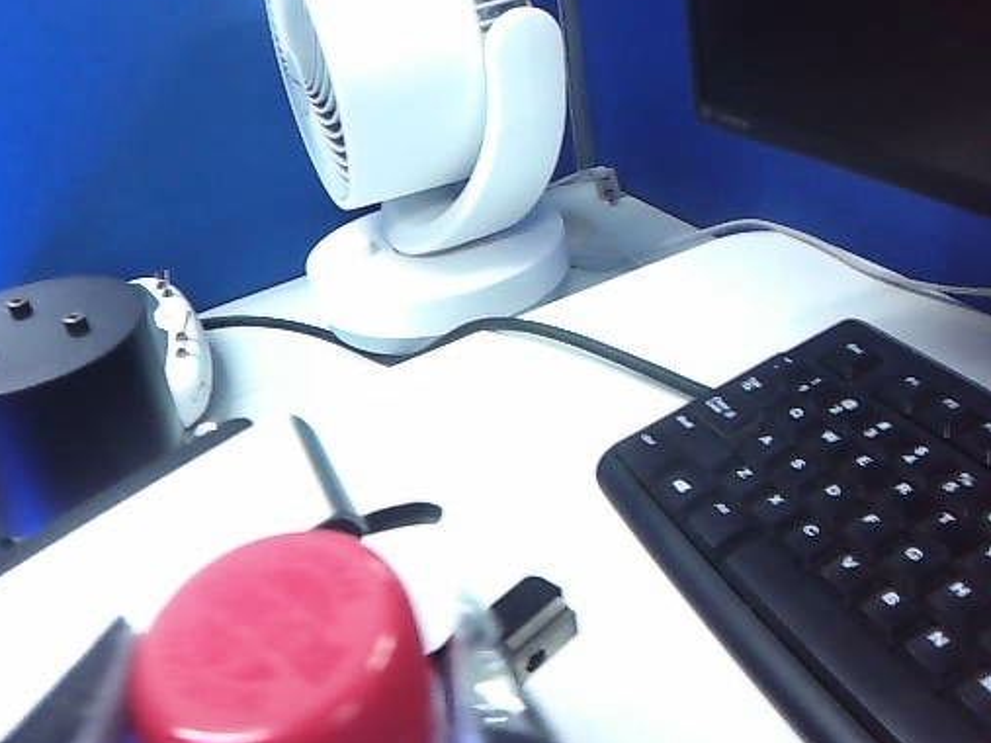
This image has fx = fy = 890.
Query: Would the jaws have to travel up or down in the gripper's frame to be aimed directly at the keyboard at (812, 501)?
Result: down
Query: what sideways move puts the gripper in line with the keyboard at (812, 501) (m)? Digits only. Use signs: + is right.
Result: 0.176
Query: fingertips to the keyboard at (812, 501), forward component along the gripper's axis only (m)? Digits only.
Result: 0.196
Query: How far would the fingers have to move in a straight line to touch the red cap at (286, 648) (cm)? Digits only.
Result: 0.8
